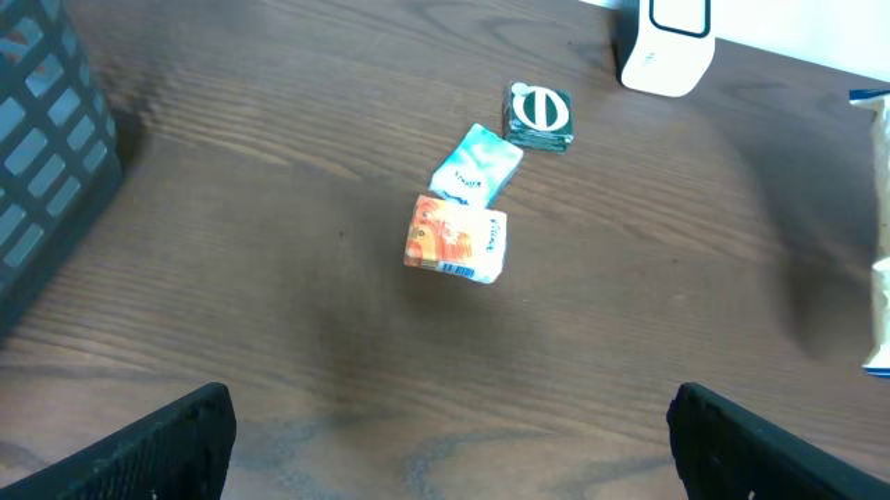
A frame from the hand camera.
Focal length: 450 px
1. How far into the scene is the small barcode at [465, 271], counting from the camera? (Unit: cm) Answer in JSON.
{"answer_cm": 34.6}
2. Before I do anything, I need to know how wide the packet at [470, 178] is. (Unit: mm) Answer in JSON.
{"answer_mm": 52}
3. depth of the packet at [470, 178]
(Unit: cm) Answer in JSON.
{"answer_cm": 37.3}
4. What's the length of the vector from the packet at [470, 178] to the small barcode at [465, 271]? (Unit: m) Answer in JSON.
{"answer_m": 0.080}
